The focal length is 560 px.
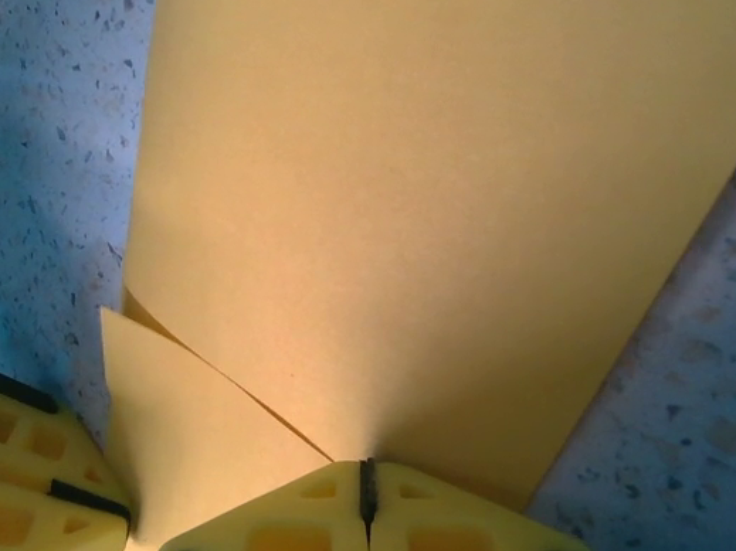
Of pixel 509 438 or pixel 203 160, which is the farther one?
pixel 203 160

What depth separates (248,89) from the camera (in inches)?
3.87

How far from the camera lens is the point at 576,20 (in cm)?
6.7

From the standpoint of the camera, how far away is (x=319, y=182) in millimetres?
92

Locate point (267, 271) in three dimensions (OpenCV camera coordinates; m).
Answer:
(-0.019, -0.001, 0.102)

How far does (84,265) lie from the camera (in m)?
0.140

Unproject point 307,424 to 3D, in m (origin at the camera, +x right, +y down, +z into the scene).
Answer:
(-0.011, 0.028, 0.103)

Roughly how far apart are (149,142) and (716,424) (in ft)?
0.364

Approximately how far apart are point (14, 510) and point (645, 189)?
142 millimetres

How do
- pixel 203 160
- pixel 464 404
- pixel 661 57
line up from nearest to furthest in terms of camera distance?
pixel 661 57
pixel 464 404
pixel 203 160

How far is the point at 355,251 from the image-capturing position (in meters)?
0.090

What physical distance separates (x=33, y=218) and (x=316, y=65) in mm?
106

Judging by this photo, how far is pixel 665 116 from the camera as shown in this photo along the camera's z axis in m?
0.063

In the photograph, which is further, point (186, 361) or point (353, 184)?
point (186, 361)

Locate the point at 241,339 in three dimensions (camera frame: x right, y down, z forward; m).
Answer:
(-0.025, 0.013, 0.110)

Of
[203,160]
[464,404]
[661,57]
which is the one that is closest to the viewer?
[661,57]

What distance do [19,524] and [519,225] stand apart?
5.07 inches

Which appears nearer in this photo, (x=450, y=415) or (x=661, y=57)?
(x=661, y=57)

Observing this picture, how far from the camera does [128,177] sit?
0.123 m

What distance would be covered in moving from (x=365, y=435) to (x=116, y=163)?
3.25 inches

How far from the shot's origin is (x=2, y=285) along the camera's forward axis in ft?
0.559

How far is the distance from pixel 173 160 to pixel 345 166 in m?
0.044

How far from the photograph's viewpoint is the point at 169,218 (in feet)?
0.383
